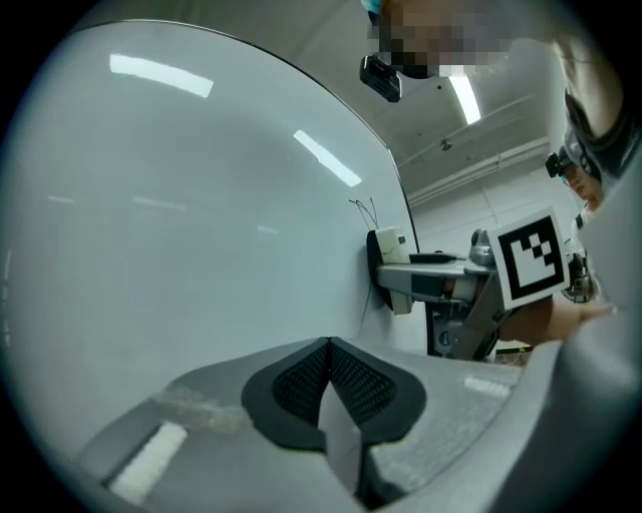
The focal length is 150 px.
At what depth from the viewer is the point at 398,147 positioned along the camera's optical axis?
2.60m

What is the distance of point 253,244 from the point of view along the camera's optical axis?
0.425ft

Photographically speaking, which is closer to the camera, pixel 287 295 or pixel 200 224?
pixel 200 224

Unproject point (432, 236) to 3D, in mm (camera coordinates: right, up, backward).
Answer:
(2209, 421, -2645)

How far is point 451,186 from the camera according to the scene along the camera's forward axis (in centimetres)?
211.8

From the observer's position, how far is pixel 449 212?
237.6cm

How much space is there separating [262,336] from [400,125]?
145.96 inches

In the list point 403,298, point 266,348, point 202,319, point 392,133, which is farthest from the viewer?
point 392,133

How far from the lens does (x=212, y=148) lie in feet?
0.39

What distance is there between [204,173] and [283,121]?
17.7 cm

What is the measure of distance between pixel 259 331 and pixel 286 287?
0.05 meters

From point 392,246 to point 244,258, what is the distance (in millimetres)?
163

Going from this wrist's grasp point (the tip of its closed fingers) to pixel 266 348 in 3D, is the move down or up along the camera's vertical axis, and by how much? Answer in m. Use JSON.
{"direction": "down", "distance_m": 0.026}

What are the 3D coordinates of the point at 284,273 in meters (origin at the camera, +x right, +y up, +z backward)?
(-0.037, -0.015, -0.143)

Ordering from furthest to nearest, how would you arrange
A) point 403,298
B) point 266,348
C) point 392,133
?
1. point 392,133
2. point 403,298
3. point 266,348

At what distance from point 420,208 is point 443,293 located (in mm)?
3584

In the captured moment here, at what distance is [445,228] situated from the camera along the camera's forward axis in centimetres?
244.0

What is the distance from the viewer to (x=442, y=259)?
0.17 meters

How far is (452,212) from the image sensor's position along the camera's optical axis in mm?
2331

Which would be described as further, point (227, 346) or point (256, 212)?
point (256, 212)

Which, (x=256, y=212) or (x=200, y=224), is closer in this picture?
(x=200, y=224)

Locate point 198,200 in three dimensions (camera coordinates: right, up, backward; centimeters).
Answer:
(-10.8, 5.0, -10.5)

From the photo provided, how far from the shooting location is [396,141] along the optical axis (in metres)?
2.50

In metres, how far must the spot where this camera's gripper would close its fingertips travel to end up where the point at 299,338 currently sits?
0.05

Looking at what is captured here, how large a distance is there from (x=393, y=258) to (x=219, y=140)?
248mm

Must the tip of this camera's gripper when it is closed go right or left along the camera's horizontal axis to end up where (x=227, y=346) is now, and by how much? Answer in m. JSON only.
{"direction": "left", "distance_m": 0.083}

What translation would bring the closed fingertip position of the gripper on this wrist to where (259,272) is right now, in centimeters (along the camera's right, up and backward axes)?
(-6.4, 4.1, -1.8)
